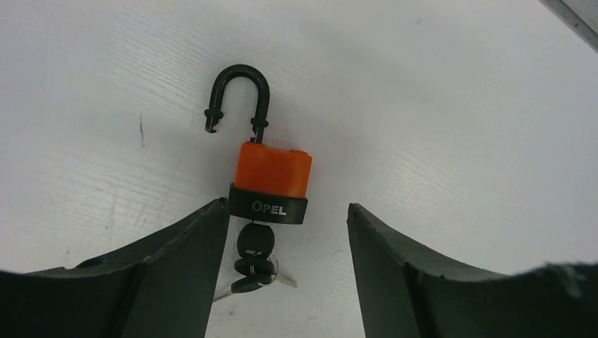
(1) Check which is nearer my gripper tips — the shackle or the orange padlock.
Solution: The orange padlock.
